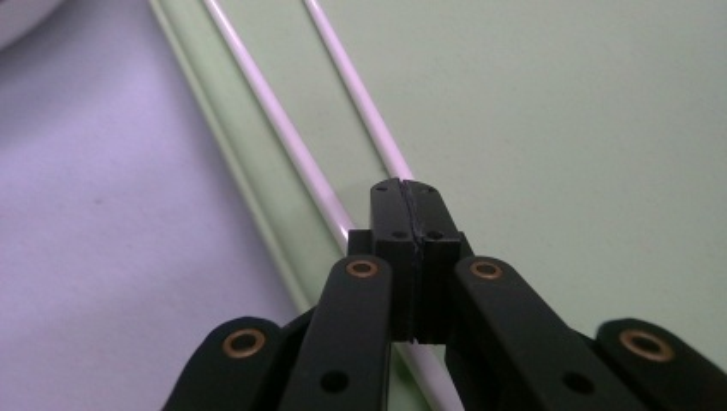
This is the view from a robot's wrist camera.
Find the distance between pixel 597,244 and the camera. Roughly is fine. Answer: about 0.13 m
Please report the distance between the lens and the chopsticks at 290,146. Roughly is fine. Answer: about 0.13 m
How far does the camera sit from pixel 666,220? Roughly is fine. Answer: about 0.14 m
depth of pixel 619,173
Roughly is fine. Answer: about 0.15 m
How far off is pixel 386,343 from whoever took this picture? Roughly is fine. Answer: about 0.06 m
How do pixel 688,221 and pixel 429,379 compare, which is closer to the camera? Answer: pixel 429,379
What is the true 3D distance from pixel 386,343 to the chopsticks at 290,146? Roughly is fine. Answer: about 0.09 m
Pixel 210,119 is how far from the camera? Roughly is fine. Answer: about 0.13 m
